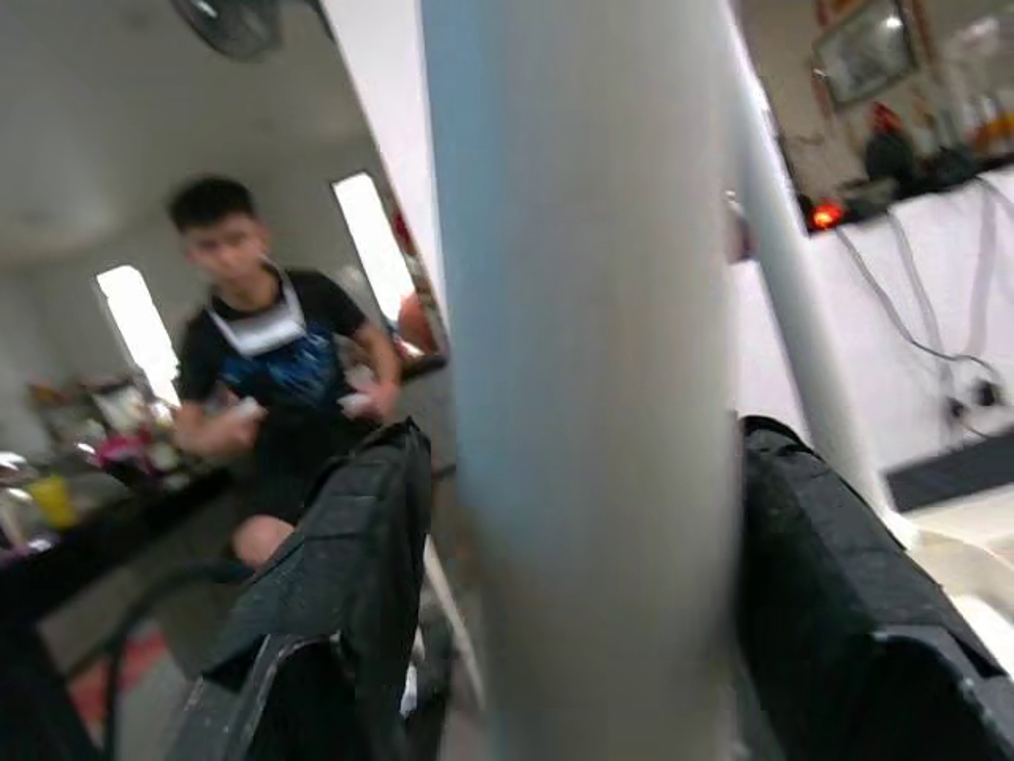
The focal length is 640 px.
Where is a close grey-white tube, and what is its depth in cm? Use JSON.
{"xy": [579, 141], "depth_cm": 6.6}
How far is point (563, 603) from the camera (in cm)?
7.4
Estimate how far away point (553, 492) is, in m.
0.07
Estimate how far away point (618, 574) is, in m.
0.07
